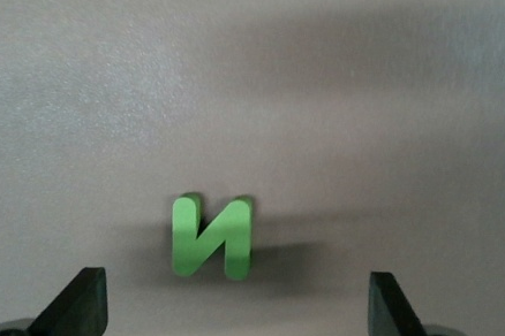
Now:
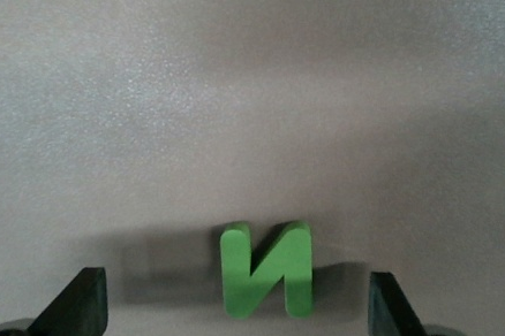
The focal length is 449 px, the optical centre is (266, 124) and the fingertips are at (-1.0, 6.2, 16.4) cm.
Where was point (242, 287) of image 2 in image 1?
[189, 247]
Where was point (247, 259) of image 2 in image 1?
[194, 223]
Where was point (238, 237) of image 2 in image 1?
[188, 204]
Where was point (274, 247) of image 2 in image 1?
[218, 215]
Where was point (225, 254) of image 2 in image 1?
[176, 217]
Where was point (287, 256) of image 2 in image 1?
[229, 223]
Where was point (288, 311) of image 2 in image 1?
[227, 272]
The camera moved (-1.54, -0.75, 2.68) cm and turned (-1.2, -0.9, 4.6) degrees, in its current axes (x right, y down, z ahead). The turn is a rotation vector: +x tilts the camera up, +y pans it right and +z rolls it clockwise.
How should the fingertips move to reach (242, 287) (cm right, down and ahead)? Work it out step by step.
Match in image 1: (189, 247)
Lens distortion: small
Without the rotation = (189, 247) rotated by (1.2, 0.9, -4.6) degrees = (206, 242)
Parallax in y = 242 - 287 = -45 px
Pixels from centre = 242 - 124 = 118 px
Depth = (focal length * move down - pixels from centre * move ahead) / parallax = (449 * (-0.75) - 118 * 2.68) / (-45) = (-336.75 - 316.24) / (-45) = -652.99 / (-45) = 14.5 cm
Right of the camera = (x - centre x) * depth / focal length = (242 - 266) * 14.5 / 449 = -0.8 cm
Down from the camera = (y - centre y) * depth / focal length = (287 - 124) * 14.5 / 449 = 5.3 cm
From the fingertips = (right, down, depth) - fingertips = (-0.8, 5.3, 14.5) - (-1.0, 6.2, 16.4) = (0.2, -0.9, -1.9) cm
Between the fingers? maybe
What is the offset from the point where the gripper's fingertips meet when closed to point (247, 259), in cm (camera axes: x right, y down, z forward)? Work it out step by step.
Match in image 1: (194, 223)
Lens distortion: small
Without the rotation = (194, 223) rotated by (1.2, 0.9, -4.6) degrees = (209, 218)
Parallax in y = 218 - 259 = -41 px
Pixels from centre = 218 - 124 = 94 px
Depth = (focal length * move down - pixels from centre * move ahead) / parallax = (449 * (-0.75) - 94 * 2.68) / (-41) = (-336.75 - 251.92) / (-41) = -588.67 / (-41) = 14.4 cm
Right of the camera = (x - centre x) * depth / focal length = (247 - 266) * 14.4 / 449 = -0.6 cm
Down from the camera = (y - centre y) * depth / focal length = (259 - 124) * 14.4 / 449 = 4.3 cm
From the fingertips = (right, down, depth) - fingertips = (-0.6, 4.3, 14.4) - (-1.0, 6.2, 16.4) = (0.4, -1.9, -2.0) cm
Between the fingers? no
